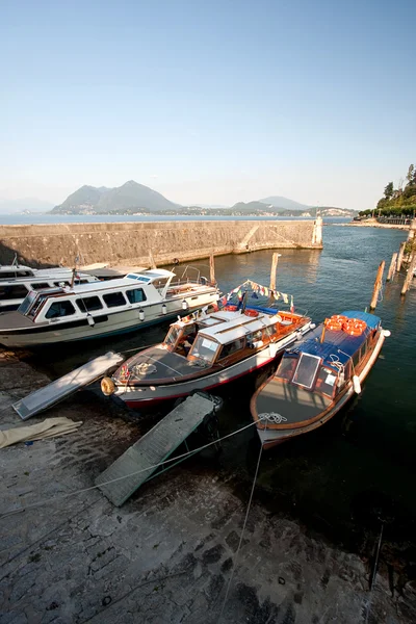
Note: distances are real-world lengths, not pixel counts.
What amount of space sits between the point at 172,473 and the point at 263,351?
6.98m

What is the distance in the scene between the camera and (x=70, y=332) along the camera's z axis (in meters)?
15.1

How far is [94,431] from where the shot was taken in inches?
356

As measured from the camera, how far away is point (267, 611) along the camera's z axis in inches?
188

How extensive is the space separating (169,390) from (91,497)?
4.18 metres

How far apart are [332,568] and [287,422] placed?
3414 millimetres

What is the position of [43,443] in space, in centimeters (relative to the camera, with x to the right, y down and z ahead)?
(-472, 377, 809)

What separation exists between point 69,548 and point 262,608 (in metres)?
3.71

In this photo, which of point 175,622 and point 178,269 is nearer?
point 175,622

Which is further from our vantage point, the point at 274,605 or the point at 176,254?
the point at 176,254

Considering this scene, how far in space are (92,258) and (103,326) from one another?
17998mm

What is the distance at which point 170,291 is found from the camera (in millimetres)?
20547

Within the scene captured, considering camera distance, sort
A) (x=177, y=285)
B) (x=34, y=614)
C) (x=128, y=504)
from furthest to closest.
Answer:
(x=177, y=285) > (x=128, y=504) > (x=34, y=614)

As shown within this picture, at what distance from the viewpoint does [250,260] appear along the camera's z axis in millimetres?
42531

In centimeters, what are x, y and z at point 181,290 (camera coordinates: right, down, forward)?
(-196, -157, 2084)

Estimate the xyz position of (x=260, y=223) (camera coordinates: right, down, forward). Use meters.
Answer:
(9.47, -16.04, 50.94)

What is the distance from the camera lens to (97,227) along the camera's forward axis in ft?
106

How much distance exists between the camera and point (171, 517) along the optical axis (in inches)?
248

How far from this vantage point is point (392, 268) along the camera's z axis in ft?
95.6

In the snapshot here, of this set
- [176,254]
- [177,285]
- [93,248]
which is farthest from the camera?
[176,254]

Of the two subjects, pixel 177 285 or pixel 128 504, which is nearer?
pixel 128 504

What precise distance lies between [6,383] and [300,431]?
1144cm

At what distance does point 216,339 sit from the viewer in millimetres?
11398
